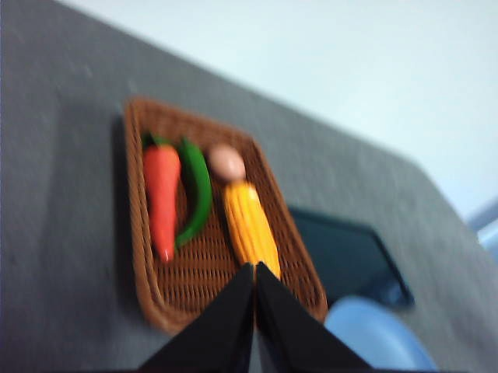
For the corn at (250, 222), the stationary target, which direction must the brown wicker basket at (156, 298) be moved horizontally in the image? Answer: right
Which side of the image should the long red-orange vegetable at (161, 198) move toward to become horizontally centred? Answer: right
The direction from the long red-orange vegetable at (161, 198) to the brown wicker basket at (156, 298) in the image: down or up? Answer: down
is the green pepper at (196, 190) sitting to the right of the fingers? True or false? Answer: False
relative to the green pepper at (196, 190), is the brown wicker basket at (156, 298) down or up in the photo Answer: down
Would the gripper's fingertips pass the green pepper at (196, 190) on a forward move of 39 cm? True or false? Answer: True
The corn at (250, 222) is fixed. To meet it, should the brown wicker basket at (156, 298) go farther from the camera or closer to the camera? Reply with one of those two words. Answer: farther
